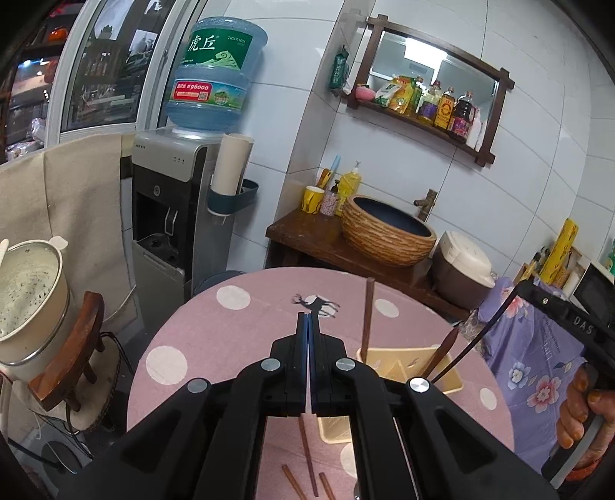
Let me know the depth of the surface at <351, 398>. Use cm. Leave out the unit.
6.3
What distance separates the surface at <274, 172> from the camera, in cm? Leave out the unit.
76.5
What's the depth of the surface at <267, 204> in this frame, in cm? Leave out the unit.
82.4
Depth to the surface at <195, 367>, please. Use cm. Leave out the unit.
30.1
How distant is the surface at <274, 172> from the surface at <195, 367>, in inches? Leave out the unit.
25.8
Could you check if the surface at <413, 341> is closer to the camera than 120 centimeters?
Yes
